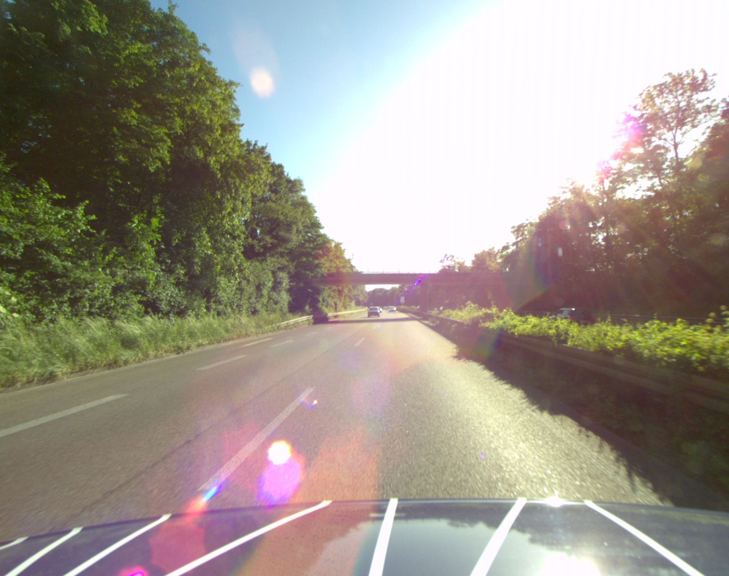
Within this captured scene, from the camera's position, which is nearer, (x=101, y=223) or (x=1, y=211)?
(x=1, y=211)

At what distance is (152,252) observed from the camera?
57.7 feet

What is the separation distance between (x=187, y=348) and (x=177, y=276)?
6229 millimetres

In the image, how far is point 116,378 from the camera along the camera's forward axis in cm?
1037

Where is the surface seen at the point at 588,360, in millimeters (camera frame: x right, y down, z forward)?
(3528, 1132, 5598)

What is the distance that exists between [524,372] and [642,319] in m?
22.6

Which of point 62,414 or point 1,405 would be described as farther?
point 1,405

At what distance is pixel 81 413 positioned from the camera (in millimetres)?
6809

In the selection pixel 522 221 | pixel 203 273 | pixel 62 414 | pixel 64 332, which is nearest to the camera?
pixel 62 414

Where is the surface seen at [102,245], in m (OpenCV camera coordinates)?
(-10.31, -1.62, 16.13)

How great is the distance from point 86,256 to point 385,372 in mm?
12736

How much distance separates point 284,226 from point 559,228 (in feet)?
103

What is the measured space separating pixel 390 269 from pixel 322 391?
4320 cm

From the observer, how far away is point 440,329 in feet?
76.0

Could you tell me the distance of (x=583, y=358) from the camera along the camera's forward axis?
5.83 meters

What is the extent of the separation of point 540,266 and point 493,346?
38291 mm

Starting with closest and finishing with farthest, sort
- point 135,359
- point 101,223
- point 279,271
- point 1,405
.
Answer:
point 1,405
point 135,359
point 101,223
point 279,271

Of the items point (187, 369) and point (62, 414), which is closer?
point (62, 414)

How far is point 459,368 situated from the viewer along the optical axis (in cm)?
955

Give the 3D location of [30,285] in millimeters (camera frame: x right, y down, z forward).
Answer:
(-10446, -44, 12940)

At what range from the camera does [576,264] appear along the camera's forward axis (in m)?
41.3

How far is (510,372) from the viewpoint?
27.6ft

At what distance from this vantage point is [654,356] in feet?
14.8
